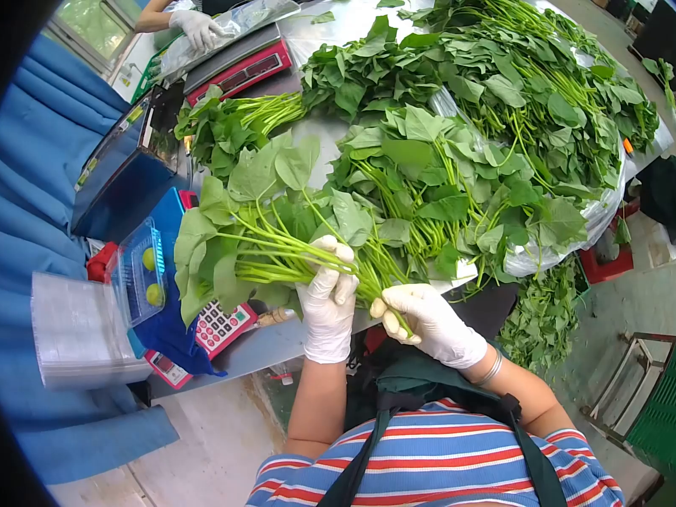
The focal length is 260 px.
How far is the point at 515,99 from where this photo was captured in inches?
12.67

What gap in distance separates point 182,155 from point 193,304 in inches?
22.10

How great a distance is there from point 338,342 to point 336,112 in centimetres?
45.1

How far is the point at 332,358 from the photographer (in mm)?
288

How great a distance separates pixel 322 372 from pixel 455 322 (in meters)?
0.17

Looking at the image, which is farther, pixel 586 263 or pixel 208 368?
pixel 586 263

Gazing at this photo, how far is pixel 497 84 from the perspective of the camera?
32.1cm

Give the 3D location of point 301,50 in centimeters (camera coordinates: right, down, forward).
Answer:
(-12.5, -58.6, 57.7)

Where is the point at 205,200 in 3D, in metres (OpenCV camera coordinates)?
(-0.105, -0.041, 0.182)

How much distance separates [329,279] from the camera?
0.23 m

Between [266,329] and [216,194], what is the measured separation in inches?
12.05

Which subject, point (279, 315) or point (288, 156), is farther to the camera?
point (279, 315)

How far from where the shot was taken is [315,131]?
0.50 m

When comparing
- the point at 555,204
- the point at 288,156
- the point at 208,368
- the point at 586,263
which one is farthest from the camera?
the point at 586,263

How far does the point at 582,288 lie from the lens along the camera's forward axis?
2.551 feet

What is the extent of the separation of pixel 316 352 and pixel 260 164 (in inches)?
8.24

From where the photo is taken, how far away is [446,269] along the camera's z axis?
37.0 centimetres

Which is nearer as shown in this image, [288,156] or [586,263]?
[288,156]

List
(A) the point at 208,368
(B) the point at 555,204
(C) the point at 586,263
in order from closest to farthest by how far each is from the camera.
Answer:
(B) the point at 555,204 → (A) the point at 208,368 → (C) the point at 586,263

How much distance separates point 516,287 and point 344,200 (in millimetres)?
334

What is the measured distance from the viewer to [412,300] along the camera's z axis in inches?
10.14

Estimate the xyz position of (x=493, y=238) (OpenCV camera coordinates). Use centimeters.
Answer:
(23.6, -2.5, 34.6)

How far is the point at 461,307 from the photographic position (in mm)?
397
